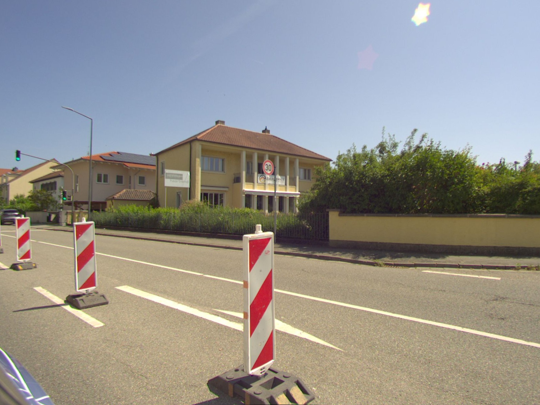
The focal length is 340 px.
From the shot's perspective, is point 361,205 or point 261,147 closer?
point 361,205

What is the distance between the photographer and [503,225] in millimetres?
9499

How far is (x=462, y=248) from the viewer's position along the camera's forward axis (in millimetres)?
9756

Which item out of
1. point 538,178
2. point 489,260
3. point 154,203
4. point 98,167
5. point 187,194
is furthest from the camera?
point 98,167

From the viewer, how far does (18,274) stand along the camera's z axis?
801cm

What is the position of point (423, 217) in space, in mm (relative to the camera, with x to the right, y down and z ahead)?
(4721, 458, 10210)

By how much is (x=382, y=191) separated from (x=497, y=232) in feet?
11.7

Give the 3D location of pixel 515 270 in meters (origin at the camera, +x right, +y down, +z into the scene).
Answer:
(5.68, 1.52, 7.58)

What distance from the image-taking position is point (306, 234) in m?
13.4

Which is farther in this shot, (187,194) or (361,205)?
(187,194)

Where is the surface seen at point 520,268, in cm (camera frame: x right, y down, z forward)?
(582, 149, 762)

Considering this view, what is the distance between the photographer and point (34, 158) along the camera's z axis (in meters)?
29.1

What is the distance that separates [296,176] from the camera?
107 ft

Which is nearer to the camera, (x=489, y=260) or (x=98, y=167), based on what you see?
(x=489, y=260)

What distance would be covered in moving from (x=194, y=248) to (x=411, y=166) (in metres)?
8.33

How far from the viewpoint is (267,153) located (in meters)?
30.5

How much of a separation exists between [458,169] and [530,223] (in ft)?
8.06

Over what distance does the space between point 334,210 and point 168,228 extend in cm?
1191

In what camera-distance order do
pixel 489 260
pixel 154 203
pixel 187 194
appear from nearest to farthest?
1. pixel 489 260
2. pixel 187 194
3. pixel 154 203

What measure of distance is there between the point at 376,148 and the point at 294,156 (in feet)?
67.4

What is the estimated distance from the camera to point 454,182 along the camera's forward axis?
32.6 feet

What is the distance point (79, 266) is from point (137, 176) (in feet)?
108

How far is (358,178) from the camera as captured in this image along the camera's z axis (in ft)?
36.7
